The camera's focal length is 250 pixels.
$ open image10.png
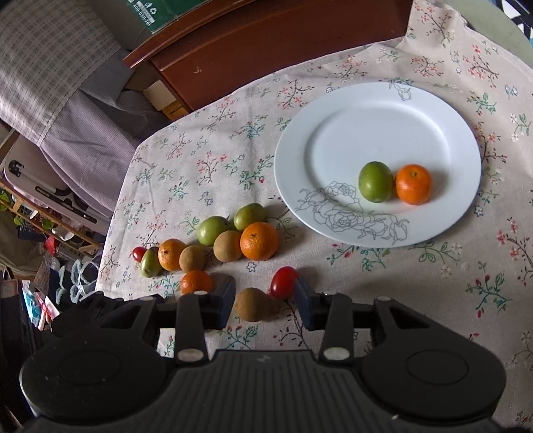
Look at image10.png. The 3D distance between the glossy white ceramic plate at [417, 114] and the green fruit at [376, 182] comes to 12 centimetres.
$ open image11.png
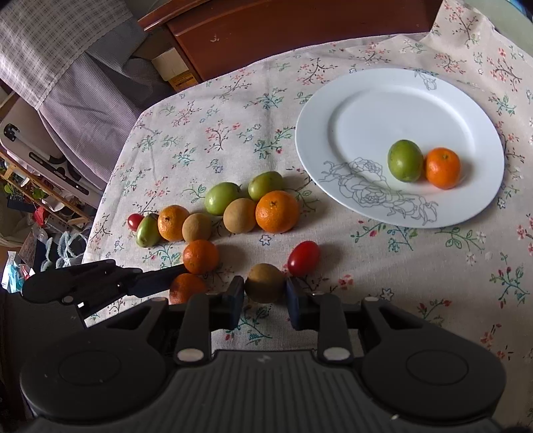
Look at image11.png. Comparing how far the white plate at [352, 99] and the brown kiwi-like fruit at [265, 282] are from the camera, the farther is the white plate.
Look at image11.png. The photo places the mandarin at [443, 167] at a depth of 14 centimetres.
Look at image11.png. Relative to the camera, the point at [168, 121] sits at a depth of 36 centimetres.
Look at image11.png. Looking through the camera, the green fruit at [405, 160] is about 15 centimetres away.
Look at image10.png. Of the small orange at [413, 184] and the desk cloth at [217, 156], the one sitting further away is the desk cloth.
